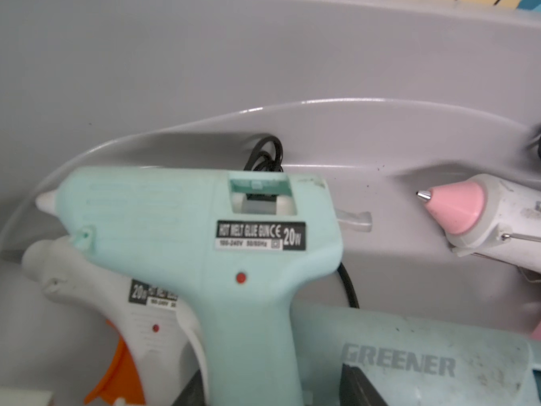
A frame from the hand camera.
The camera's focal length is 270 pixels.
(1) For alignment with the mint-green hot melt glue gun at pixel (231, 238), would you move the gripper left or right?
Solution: Left.
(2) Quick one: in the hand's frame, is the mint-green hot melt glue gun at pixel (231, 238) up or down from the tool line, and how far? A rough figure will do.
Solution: Up: 5 cm.
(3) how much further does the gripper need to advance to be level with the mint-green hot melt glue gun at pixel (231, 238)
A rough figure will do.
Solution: 1 cm.
